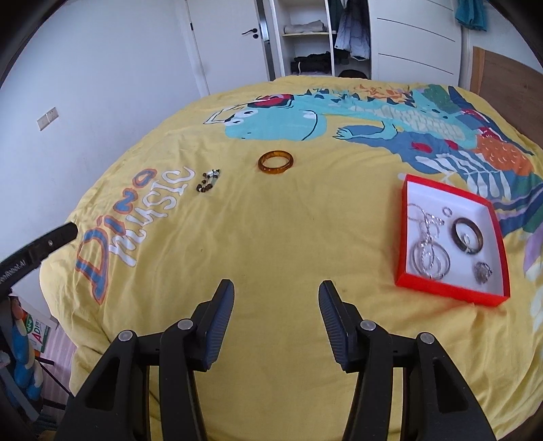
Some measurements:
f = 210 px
**Question:** As seen in the photo, which lies farther from the camera: the spot at [314, 384] or the spot at [123, 364]? Reply in plain English.
**Answer:** In terms of distance to the camera, between the spot at [314, 384] and the spot at [123, 364] the larger belongs to the spot at [314, 384].

**Question:** Distance from the spot at [314, 384] to the spot at [425, 179]? Reply in plain English.
**Answer:** The distance separating the spot at [425, 179] and the spot at [314, 384] is roughly 14.4 inches.

**Question:** How far is the spot at [123, 364] to the spot at [347, 255]? Reply in plain English.
**Answer:** Going straight from the spot at [123, 364] to the spot at [347, 255] covers 10.8 inches.

